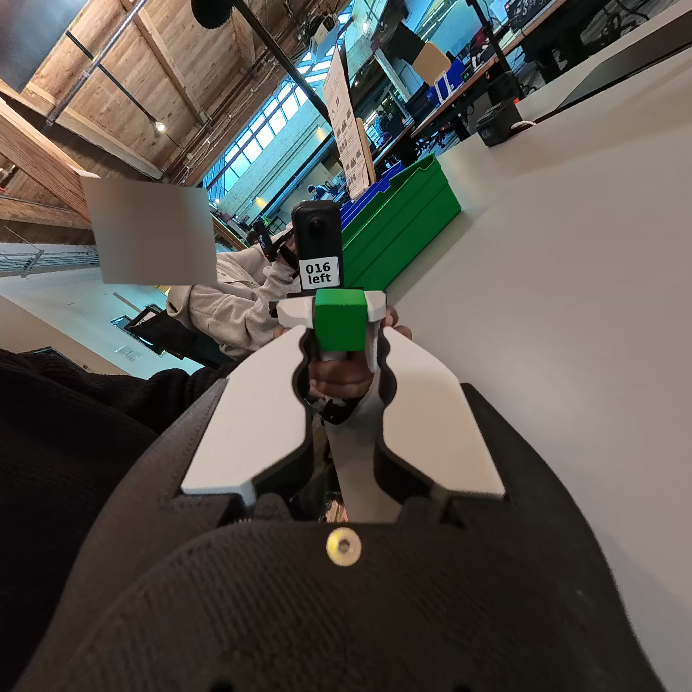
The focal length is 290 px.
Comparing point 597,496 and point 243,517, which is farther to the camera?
point 597,496

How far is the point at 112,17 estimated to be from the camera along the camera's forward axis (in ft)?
9.106

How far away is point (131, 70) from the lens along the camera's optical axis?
134.59 inches

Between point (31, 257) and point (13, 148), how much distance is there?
3.055 meters

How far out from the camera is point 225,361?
1229 millimetres

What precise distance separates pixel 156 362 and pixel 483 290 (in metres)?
4.977

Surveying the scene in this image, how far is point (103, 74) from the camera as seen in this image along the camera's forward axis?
3187 millimetres

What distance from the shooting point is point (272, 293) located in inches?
36.96

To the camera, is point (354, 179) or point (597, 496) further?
point (354, 179)

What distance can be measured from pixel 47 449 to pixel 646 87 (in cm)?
72.0

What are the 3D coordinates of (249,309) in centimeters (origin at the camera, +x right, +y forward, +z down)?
(-33.4, 100.2, -12.5)

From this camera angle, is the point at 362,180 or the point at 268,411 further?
the point at 362,180

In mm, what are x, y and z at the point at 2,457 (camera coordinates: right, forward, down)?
(-275, 233, 89)

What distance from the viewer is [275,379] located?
0.094 m

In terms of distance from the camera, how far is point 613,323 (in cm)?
17.8

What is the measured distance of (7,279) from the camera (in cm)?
337.5

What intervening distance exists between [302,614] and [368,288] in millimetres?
480
